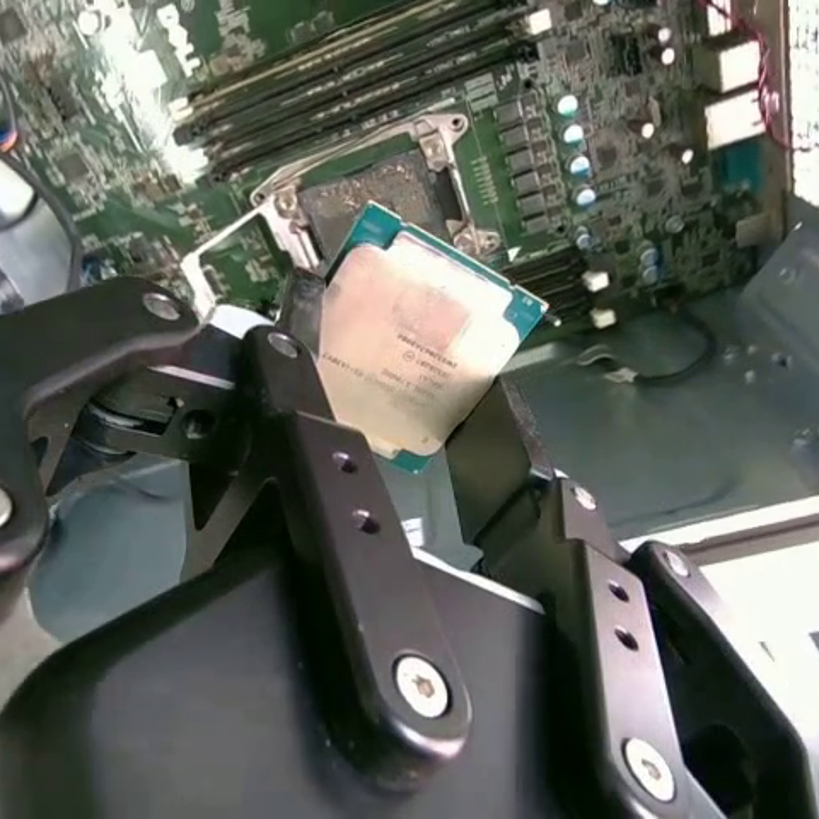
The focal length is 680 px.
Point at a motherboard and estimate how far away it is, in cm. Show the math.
Position in the image: (569, 140)
Opposite edges: (31, 163), (758, 163)
Apparent span = 758 − 31 = 727 px
True span ≈ 32.0 cm
Distance from the camera = focal length × true span / apparent span = 680 × 32.0 / 727 = 29.9 cm
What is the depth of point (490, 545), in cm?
12.9
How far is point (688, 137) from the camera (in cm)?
28.7
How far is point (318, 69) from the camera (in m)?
0.278
